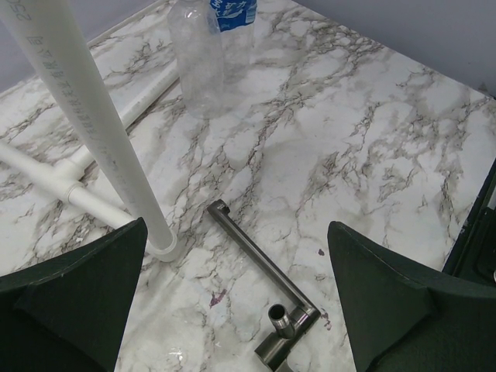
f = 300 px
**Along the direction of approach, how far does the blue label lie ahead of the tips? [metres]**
about 0.398 m

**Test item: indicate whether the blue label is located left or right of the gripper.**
left

